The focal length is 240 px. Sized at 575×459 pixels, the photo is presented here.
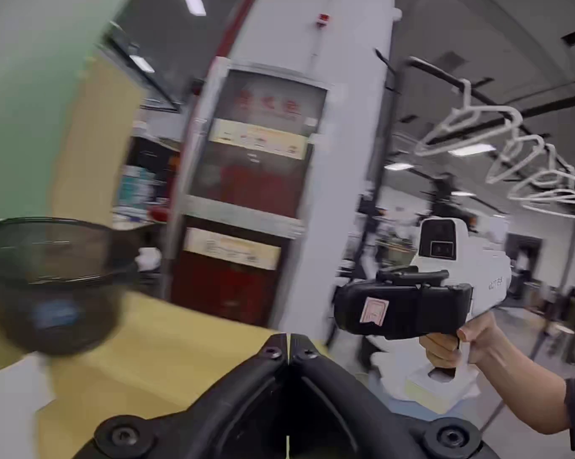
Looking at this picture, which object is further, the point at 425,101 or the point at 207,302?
the point at 425,101

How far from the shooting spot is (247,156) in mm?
1096

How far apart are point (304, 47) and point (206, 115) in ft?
2.636

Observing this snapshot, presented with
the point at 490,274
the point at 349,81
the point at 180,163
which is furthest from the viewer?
the point at 349,81

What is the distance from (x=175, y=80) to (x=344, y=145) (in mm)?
5580

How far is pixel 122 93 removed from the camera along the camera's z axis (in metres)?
0.663

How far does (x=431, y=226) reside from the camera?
8.07 inches

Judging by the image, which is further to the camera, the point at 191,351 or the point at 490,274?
the point at 191,351

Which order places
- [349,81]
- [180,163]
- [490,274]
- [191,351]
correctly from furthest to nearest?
[349,81]
[180,163]
[191,351]
[490,274]

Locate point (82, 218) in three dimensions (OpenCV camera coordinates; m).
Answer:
(-0.714, -0.042, 0.637)

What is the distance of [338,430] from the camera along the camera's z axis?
0.169 ft

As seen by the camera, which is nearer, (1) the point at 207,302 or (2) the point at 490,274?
(2) the point at 490,274

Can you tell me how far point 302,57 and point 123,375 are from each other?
5.451 ft

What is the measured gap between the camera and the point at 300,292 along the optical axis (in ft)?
4.590

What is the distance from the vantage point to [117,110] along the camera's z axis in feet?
2.227

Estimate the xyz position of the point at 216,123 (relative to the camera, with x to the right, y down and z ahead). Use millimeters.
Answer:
(-346, -517, 1067)

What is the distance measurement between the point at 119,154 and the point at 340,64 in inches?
53.06

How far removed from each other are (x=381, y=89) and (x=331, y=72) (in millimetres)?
348

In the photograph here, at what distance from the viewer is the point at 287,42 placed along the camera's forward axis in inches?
48.54

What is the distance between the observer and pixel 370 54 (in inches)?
50.64

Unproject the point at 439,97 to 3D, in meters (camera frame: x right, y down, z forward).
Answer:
(3.548, -3.110, 4.350)

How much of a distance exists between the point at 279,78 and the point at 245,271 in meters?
0.995

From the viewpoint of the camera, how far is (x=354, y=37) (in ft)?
4.131
